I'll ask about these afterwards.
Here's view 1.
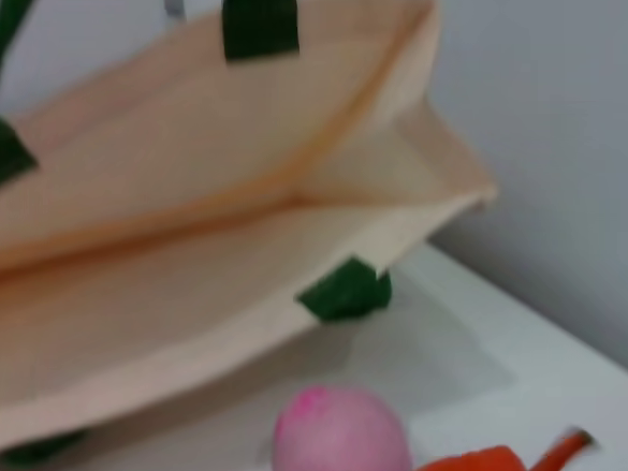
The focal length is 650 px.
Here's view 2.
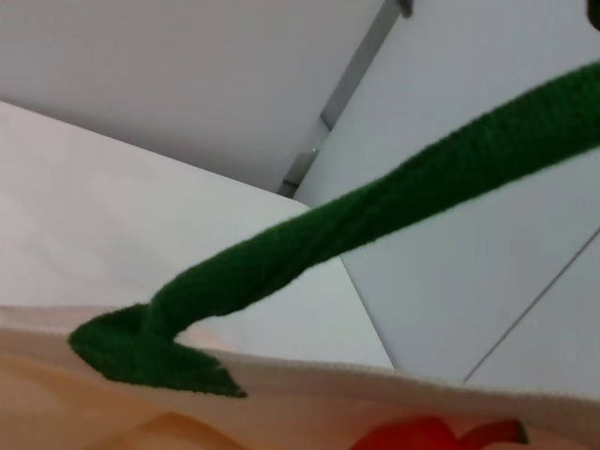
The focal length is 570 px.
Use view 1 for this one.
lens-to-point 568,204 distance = 43.0 centimeters.
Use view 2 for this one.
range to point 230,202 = 63.2 centimeters.
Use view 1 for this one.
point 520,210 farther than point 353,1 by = 11.5 centimeters.
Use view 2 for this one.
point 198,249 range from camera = 52.8 centimeters.
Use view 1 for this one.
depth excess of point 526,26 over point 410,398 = 5.6 centimeters.
